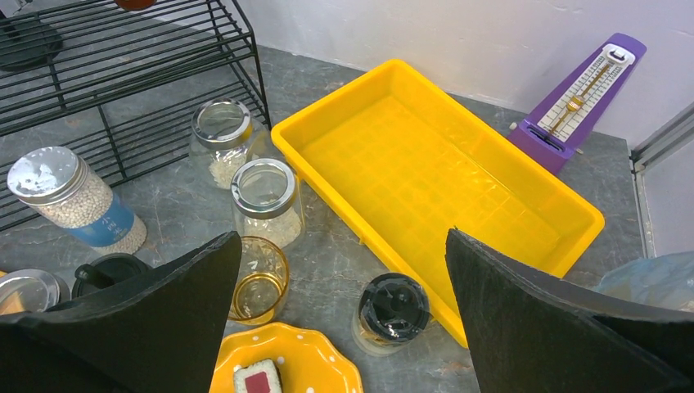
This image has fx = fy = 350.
[request] Would a 700 millimeters advance along the gripper axis leave the fingertips short of the level of the yellow tray at (x=412, y=169)?
A) Yes
B) No
[reply] B)
[request] if the gripper shifts left, is it moving toward the metal-lidded jar at (x=54, y=182)?
A) Yes
B) No
[reply] A)
[request] are your jaws left of the yellow tray at (x=412, y=169)?
A) Yes
B) No
[reply] A)
[request] Select farther or closer: relative to the camera, which way must the yellow tray at (x=412, y=169) move to reach the metal-lidded jar at (x=54, y=182)?
A) closer
B) farther
[reply] A)
